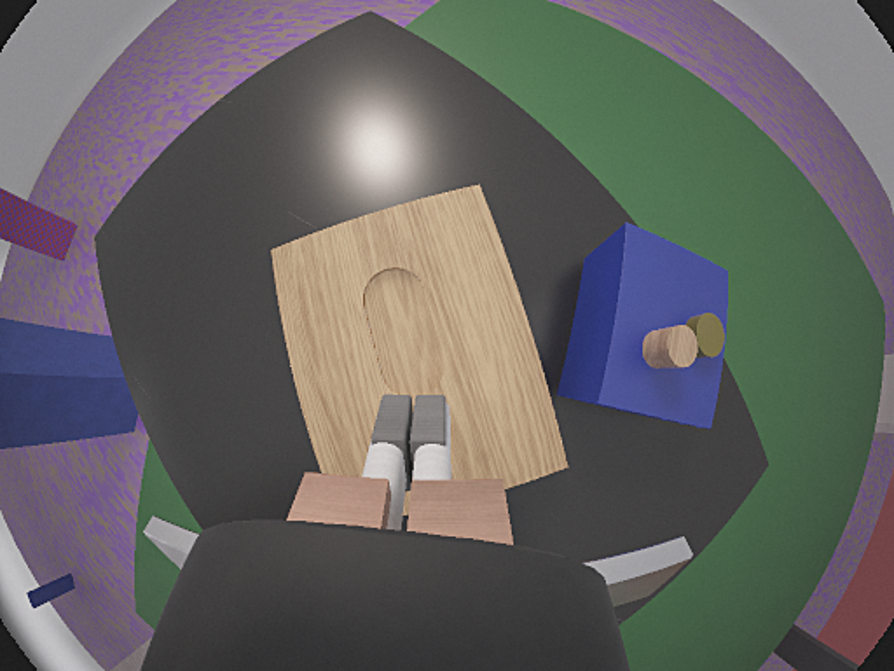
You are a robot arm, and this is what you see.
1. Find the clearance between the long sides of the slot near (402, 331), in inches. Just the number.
1.3
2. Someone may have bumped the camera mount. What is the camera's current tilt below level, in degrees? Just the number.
84
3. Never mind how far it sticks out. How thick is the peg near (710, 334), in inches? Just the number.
0.9
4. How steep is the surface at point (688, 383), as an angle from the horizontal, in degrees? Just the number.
0
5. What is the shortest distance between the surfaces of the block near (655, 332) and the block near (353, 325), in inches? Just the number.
0.6
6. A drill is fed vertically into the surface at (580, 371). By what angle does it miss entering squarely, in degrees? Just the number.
90
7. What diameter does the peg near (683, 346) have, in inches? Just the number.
0.8
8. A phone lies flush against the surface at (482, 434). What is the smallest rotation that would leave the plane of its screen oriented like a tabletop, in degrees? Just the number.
0
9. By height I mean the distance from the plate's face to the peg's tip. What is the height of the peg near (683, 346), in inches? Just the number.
0.9
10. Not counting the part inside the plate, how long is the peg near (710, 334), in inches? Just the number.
0.4
